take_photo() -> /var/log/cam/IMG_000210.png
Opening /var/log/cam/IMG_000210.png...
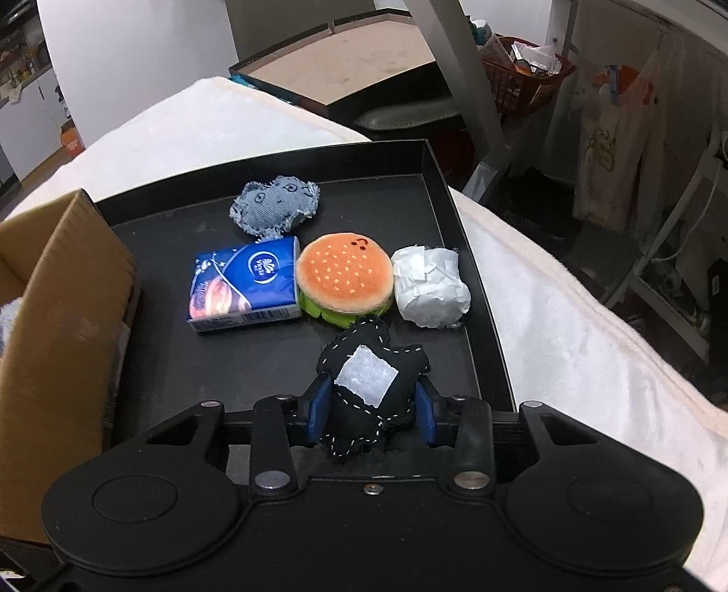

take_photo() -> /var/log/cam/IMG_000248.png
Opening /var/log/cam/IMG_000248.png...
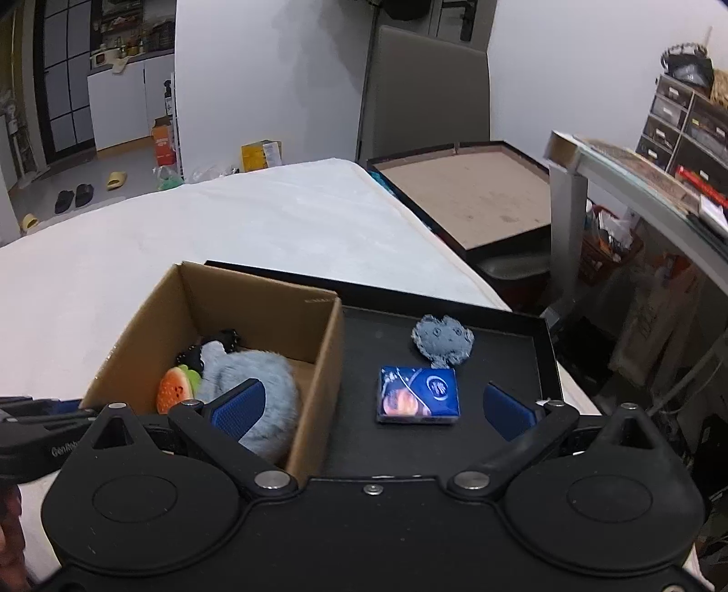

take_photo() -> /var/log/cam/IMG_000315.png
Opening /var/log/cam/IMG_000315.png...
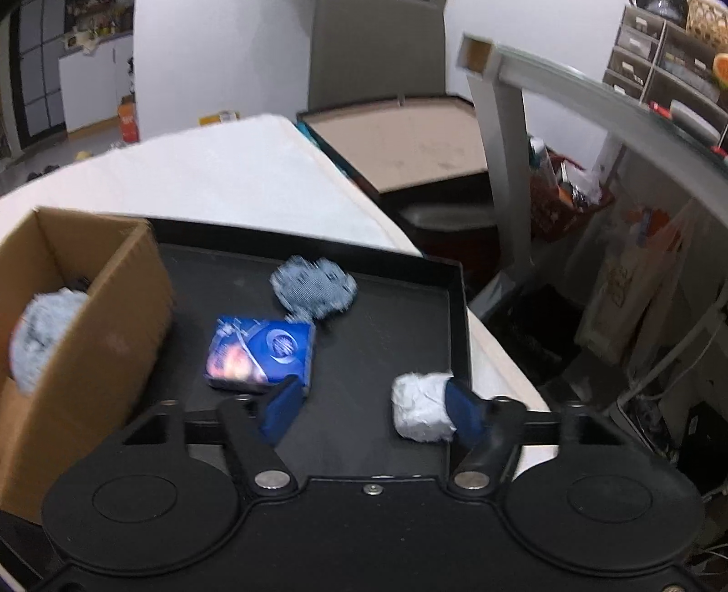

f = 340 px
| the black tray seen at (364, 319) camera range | 11 inches |
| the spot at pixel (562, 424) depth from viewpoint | 3 inches |
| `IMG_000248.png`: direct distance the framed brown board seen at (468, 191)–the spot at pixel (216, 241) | 19 inches |
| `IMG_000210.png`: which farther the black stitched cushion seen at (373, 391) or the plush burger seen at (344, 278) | The plush burger |
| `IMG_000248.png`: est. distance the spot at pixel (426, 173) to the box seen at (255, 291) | 22 inches |
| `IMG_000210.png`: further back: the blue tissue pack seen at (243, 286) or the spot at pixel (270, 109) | The spot at pixel (270, 109) |
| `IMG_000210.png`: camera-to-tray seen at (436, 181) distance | 9 inches |
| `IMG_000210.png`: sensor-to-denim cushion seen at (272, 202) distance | 9 inches |
